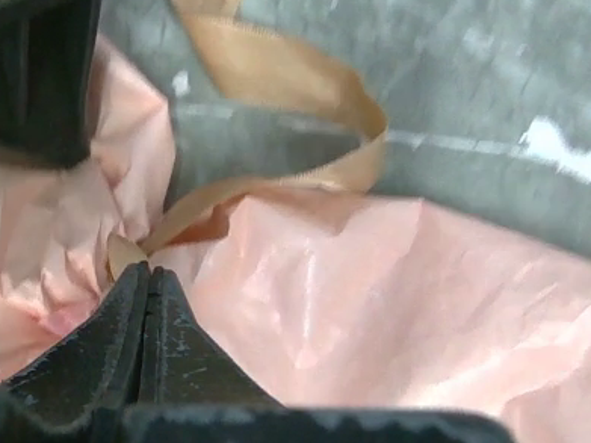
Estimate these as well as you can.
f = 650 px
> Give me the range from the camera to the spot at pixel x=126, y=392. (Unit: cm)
7.8
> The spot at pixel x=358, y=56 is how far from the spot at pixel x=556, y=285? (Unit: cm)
9.8
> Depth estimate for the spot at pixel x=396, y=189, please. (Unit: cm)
23.6
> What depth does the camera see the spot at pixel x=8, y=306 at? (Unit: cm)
20.8
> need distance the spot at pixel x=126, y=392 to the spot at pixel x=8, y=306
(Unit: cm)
15.1
